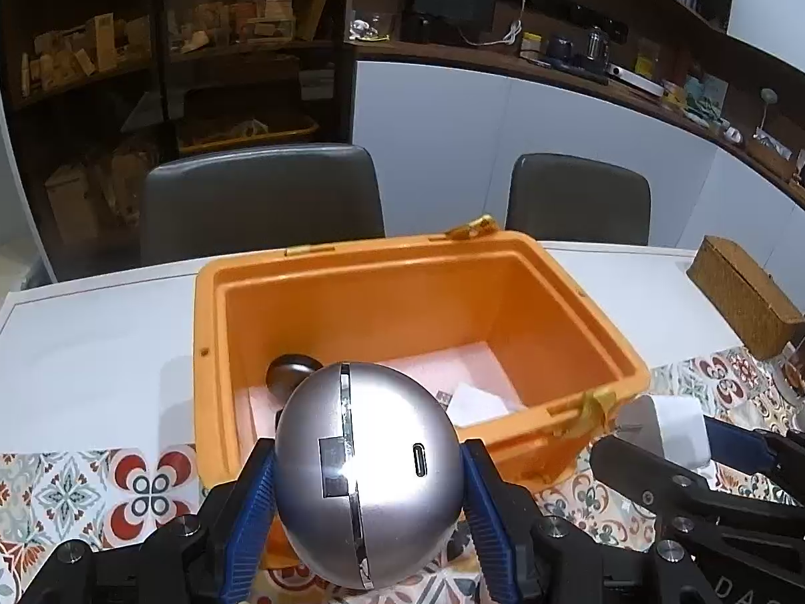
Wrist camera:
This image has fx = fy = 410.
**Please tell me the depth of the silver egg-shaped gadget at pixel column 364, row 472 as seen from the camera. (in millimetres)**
It's roughly 94 mm from the lens.

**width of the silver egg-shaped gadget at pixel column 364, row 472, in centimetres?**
Looks like 4.9 cm.

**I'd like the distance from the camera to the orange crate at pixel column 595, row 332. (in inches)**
Approximately 11.2 in.

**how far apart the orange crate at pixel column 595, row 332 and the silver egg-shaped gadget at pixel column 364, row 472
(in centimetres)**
That's roughly 26.2 cm.

